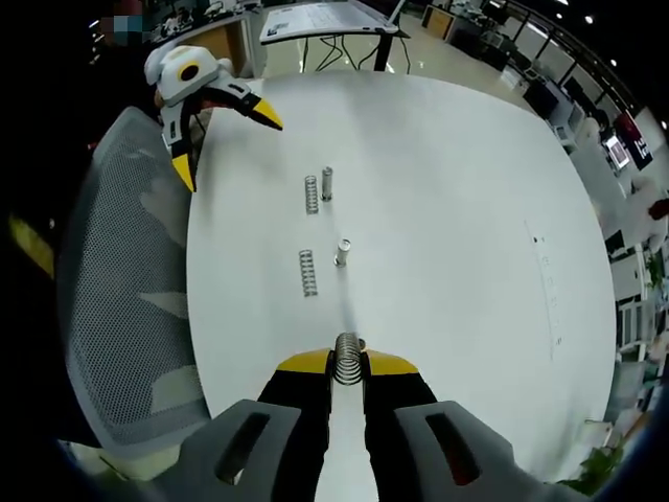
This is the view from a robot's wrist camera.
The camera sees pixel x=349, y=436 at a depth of 20.0 cm.
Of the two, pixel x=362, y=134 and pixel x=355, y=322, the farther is pixel x=362, y=134.
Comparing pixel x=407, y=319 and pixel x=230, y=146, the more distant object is pixel x=230, y=146.
